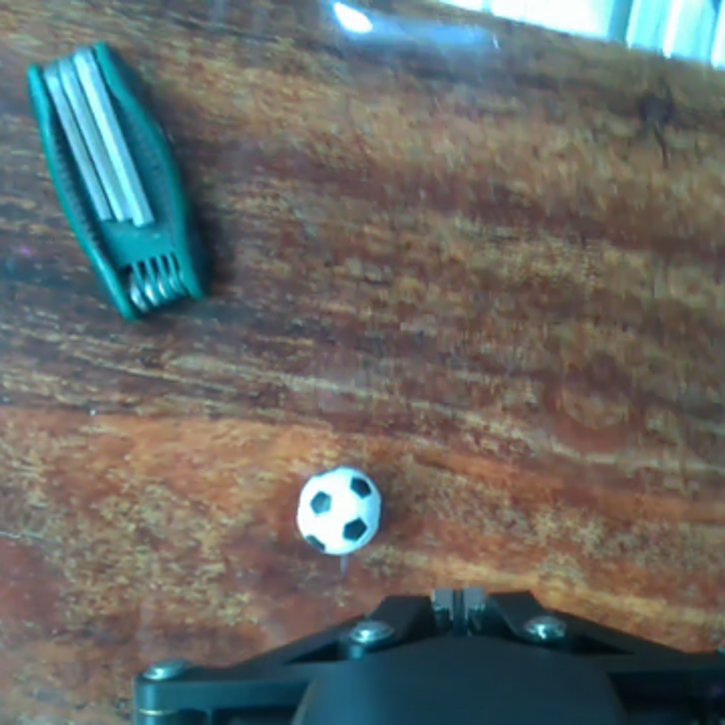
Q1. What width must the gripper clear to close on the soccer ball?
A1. 33 mm

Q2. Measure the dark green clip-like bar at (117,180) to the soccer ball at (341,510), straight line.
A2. 163 mm

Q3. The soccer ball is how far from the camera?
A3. 367 mm

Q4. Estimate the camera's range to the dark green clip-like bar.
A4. 374 mm

